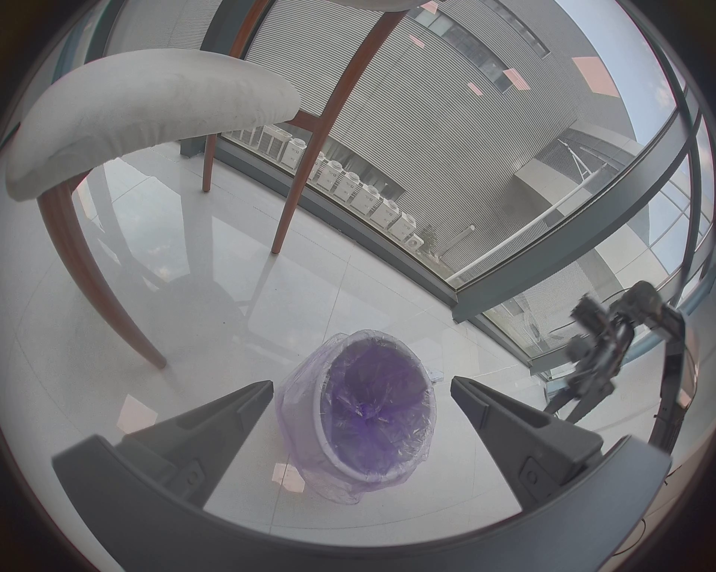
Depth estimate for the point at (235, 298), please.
43.3 cm
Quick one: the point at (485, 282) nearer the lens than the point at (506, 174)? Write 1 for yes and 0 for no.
0
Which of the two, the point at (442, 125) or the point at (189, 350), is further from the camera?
the point at (442, 125)
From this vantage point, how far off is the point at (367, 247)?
79.3 cm
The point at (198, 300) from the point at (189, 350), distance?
11.9 cm
